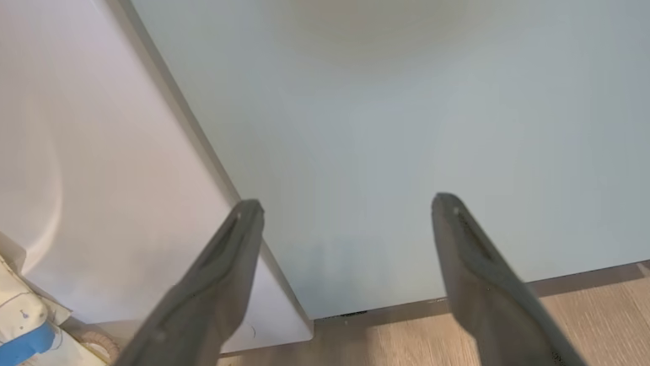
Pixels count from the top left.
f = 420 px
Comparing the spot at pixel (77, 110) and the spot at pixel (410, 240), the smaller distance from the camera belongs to the spot at pixel (77, 110).
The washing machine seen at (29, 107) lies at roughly 0.270 meters from the camera.
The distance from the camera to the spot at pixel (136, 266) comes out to 0.372 meters.
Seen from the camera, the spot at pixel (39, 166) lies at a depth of 0.306 meters.
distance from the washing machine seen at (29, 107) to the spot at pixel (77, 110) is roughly 0.045 meters
